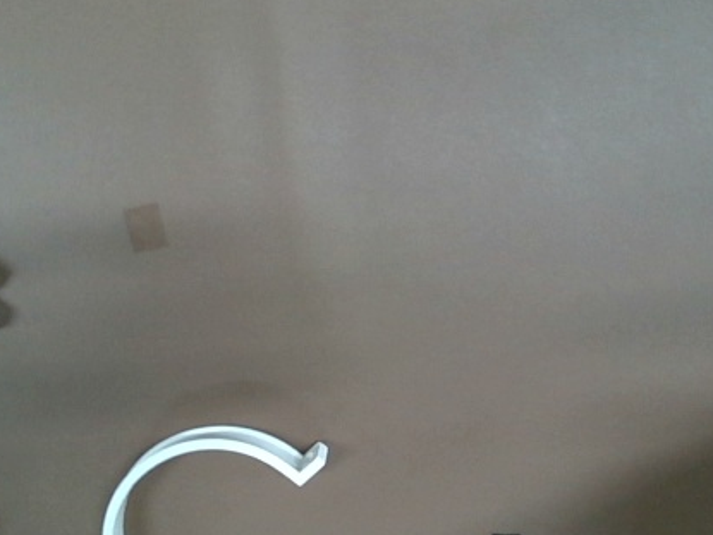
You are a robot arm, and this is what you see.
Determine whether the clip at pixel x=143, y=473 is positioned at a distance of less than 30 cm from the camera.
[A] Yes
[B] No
B
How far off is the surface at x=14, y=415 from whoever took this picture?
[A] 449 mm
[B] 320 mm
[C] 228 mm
A
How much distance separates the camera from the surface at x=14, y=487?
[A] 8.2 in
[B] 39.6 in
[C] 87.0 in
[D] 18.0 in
D
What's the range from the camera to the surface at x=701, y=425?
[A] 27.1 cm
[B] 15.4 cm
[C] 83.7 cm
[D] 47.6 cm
D
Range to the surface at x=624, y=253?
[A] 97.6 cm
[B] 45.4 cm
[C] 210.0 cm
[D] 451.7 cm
B
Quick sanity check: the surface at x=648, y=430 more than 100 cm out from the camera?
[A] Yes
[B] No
B
